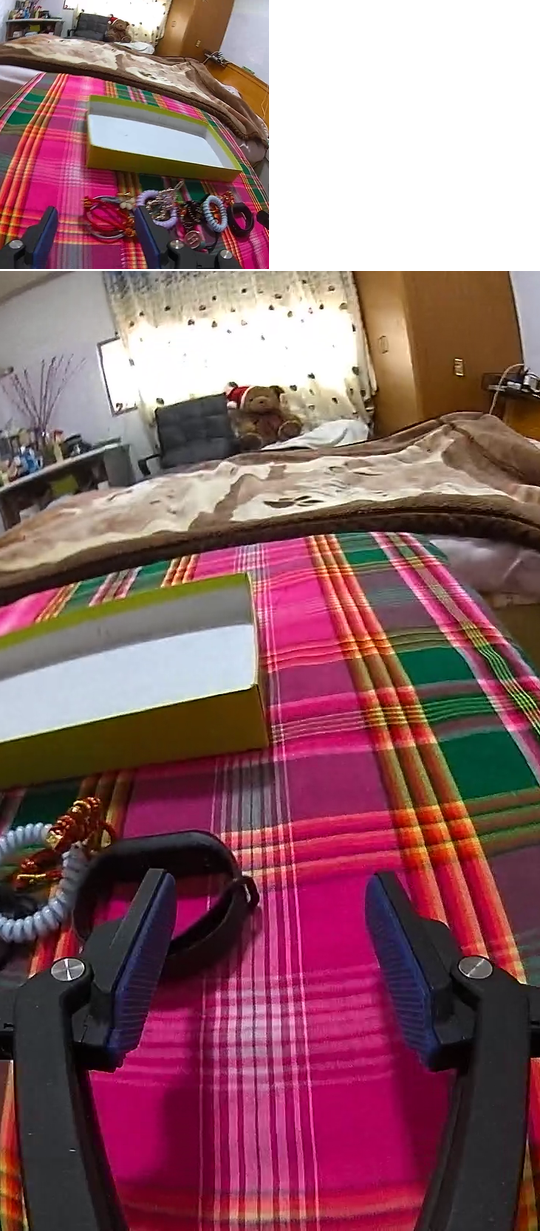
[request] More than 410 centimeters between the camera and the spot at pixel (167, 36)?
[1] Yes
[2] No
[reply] 2
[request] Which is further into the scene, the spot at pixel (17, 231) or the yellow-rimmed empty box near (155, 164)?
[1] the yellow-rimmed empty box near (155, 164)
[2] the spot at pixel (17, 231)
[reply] 1
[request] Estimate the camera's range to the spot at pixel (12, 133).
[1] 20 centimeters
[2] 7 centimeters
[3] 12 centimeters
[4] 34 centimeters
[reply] 1
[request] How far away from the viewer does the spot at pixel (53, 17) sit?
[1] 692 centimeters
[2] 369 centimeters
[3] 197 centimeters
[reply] 3
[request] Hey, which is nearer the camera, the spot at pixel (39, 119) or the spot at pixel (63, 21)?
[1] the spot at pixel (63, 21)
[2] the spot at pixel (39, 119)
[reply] 2
